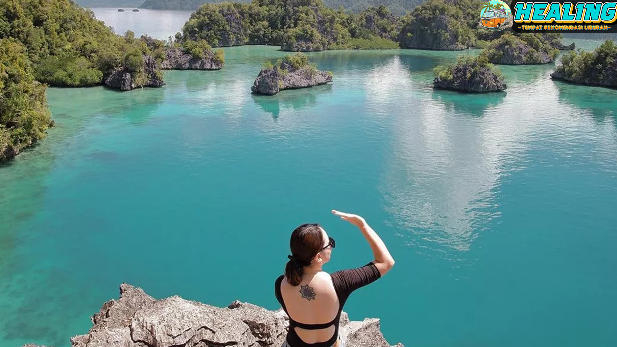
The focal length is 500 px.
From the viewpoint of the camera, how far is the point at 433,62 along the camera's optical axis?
249 ft

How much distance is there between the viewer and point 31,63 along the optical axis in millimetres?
50018

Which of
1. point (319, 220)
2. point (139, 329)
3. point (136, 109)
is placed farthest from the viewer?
point (136, 109)

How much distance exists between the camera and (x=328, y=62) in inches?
2988

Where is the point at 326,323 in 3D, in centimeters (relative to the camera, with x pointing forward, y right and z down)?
(470, 17, 140)

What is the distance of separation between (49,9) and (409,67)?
150 feet

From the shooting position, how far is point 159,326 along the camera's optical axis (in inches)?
278

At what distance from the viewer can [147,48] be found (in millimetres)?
58713

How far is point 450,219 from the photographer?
864 inches

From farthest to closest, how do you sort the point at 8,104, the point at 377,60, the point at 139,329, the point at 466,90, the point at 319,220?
the point at 377,60 → the point at 466,90 → the point at 8,104 → the point at 319,220 → the point at 139,329

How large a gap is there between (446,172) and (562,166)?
295 inches

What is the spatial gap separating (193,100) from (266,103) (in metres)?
6.63

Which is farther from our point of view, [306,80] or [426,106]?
[306,80]

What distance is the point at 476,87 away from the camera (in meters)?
51.2

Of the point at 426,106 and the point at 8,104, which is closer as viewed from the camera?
the point at 8,104

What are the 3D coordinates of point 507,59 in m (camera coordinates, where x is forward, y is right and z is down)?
(71.51, 28.49, -16.29)

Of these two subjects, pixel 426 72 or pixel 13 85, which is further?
pixel 426 72

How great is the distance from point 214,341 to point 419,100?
42.9 meters

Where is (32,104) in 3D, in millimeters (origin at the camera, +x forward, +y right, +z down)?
(29682, -16314, -4046)

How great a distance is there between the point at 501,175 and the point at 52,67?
4409 cm

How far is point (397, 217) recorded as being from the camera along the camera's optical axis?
22309 mm

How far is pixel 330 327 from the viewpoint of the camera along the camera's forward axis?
478 centimetres

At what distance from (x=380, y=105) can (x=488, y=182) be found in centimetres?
1976
